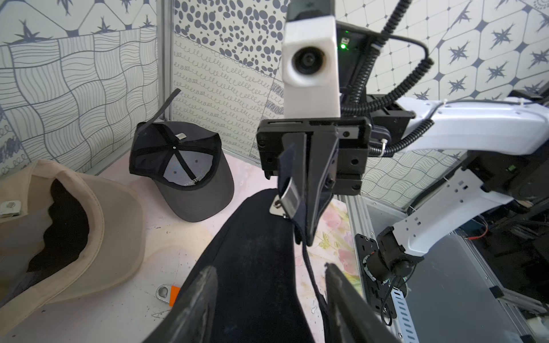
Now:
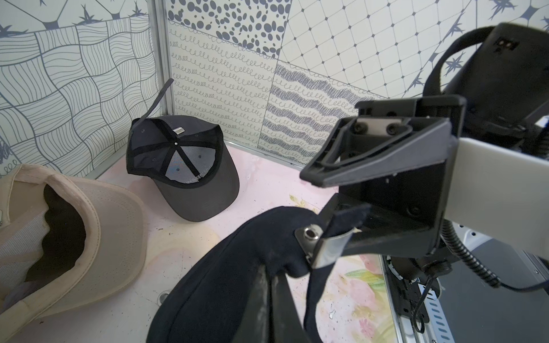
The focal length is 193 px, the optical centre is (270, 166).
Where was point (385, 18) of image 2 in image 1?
hidden
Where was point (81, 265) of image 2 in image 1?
[86, 257]
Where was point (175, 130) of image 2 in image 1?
[177, 136]
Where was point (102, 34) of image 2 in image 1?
[115, 42]
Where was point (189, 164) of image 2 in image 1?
[186, 167]
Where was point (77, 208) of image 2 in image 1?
[83, 203]
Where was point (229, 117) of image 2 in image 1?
[225, 125]
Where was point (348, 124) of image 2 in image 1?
moved
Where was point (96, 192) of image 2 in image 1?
[102, 189]
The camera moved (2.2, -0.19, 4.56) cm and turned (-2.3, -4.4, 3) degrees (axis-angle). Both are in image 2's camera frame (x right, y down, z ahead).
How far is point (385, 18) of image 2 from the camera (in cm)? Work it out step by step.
In image 1: hidden, so can't triangulate
Depth by eye ≈ 43.3 cm
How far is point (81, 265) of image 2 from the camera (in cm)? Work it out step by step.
In image 1: (86, 257)
Lens distortion: small, but non-square pixels can throw off triangulation
Depth by eye ≈ 29.4 cm
